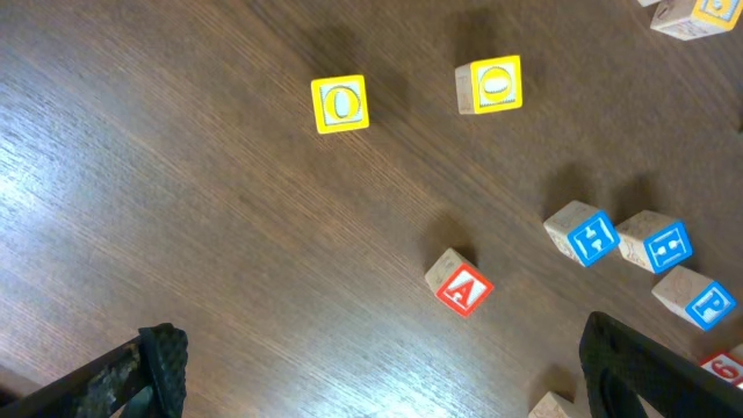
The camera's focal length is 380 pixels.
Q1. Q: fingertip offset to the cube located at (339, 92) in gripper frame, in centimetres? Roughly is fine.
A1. 2 to the left / 4 up / 15 forward

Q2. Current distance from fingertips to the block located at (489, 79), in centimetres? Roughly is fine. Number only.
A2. 18

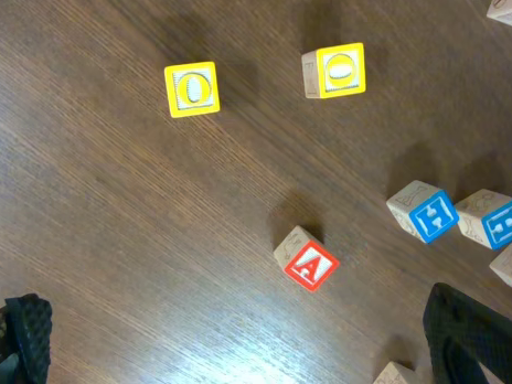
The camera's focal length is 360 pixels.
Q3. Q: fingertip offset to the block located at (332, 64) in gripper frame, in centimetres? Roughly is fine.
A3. 7 to the right / 4 up / 16 forward

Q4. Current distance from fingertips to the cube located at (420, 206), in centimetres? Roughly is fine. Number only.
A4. 21

